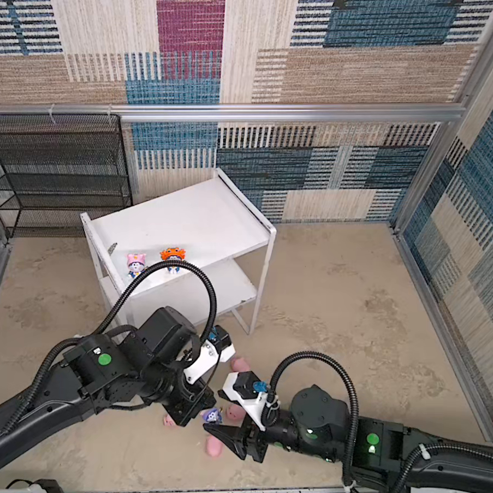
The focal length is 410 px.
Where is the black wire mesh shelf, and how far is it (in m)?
(42, 173), 1.120 m
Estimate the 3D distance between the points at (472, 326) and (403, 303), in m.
0.153
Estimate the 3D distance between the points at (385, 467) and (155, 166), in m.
0.859
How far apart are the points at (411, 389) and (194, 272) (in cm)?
65.2
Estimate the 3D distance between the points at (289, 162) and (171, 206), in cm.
46.2
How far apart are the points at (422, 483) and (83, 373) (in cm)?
45.4
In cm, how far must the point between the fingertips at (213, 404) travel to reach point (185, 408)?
10.5
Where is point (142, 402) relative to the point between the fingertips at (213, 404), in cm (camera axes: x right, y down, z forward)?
-10.9, -3.2, -8.8
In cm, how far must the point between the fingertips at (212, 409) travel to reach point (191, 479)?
20.2
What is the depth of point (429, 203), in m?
1.130
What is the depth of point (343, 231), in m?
1.229
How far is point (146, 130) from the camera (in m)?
1.029
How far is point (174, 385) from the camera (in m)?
0.589
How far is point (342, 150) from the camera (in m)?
1.088
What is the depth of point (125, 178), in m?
1.082
